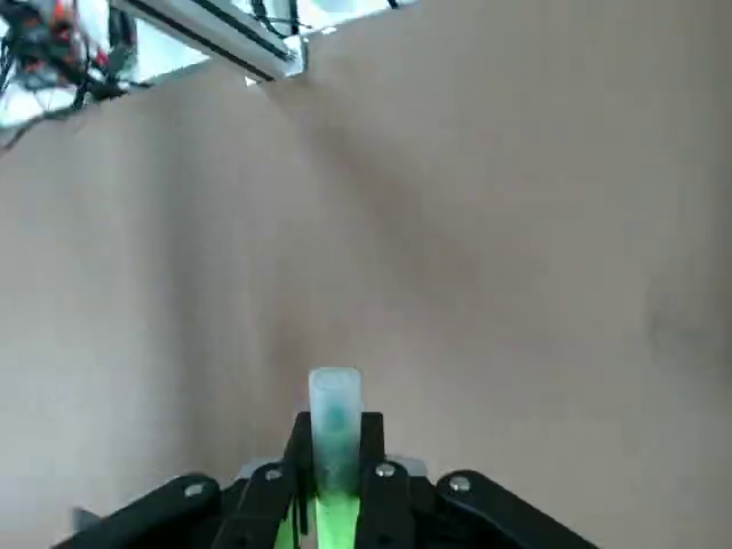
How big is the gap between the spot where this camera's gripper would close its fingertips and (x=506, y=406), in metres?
0.296

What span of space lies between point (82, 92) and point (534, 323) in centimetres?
65.6

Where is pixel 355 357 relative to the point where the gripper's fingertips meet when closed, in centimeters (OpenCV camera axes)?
(-0.5, 3.1, 31.5)

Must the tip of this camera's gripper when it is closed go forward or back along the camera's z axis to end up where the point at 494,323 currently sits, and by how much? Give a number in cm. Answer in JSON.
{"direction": "forward", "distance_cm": 25.4}

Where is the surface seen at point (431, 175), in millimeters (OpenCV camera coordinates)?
(62, -97, 426)

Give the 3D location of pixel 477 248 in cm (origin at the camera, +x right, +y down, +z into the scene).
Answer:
(10.2, -2.6, 41.2)

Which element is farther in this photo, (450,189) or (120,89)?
(120,89)

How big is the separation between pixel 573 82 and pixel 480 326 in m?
0.226

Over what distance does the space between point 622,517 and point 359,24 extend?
0.520 m

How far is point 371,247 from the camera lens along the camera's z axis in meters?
0.456

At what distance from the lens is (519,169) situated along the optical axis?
39.3 cm

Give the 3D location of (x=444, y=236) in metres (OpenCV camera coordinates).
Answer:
(0.073, -0.038, 0.424)

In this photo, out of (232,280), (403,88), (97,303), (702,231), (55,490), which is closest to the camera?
(702,231)

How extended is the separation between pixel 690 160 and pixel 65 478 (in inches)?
35.38

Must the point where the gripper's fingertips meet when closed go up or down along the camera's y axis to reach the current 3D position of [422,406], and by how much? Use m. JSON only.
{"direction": "down", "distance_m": 0.076}

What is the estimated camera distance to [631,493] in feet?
1.215

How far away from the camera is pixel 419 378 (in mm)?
442

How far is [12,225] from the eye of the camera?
0.707 meters

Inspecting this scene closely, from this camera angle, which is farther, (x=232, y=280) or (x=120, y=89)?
(x=120, y=89)

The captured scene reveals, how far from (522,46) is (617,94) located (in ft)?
0.299

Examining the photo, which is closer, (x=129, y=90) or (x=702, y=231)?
(x=702, y=231)

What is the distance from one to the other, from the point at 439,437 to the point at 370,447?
0.339m

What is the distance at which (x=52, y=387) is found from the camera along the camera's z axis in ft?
2.263

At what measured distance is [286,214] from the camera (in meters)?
0.496

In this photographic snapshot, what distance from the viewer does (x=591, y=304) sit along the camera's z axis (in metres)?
0.375

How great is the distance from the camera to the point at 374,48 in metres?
0.443

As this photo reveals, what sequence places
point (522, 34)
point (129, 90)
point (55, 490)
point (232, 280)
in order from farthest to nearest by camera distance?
point (55, 490), point (129, 90), point (232, 280), point (522, 34)
